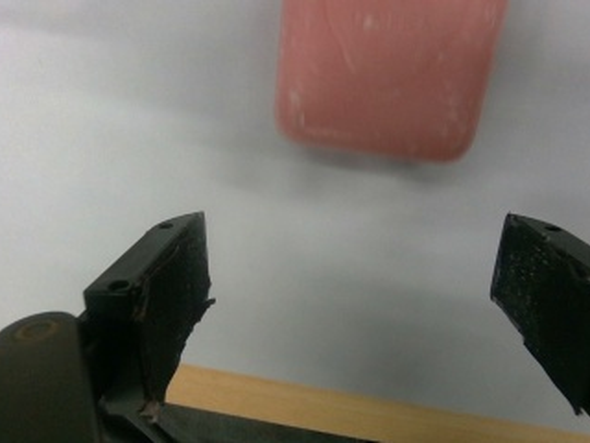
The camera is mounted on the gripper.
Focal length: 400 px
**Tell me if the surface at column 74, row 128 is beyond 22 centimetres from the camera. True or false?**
false

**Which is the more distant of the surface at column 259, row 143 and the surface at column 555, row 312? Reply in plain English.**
The surface at column 259, row 143 is the more distant one.

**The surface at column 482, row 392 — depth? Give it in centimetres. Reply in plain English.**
16.2 centimetres or so.

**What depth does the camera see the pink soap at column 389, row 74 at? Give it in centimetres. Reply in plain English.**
9.3 centimetres.

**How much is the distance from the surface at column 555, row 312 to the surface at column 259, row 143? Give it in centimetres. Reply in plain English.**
My estimate is 9.6 centimetres.

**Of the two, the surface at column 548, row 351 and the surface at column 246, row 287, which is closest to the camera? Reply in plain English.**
I'd say the surface at column 548, row 351.

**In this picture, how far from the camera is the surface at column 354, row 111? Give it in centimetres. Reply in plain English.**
Close to 9.7 centimetres.

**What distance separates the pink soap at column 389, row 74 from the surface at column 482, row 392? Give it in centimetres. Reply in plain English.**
approx 13.7 centimetres

